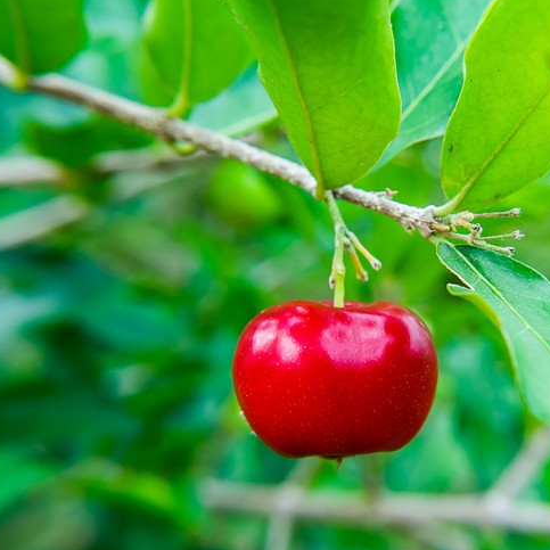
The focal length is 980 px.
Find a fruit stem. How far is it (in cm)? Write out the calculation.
Pixel: (338, 252)
Endpoints: (329, 191), (339, 306)
Size in the image = sqrt((339 - 329)**2 + (306 - 191)**2) = 115 px
True size ~ 1.3 cm
Distance = focal length * true size / size in the image = 980 * 1.3 / 115 = 11.1 cm
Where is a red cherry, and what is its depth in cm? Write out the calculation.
Pixel: (336, 378)
Endpoints: (236, 378), (436, 376)
Size in the image = sqrt((436 - 236)**2 + (378 - 376)**2) = 200 px
True size ~ 2.2 cm
Distance = focal length * true size / size in the image = 980 * 2.2 / 200 = 10.8 cm
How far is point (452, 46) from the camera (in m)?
0.125
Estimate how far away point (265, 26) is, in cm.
9.4
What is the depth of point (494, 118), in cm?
10.5
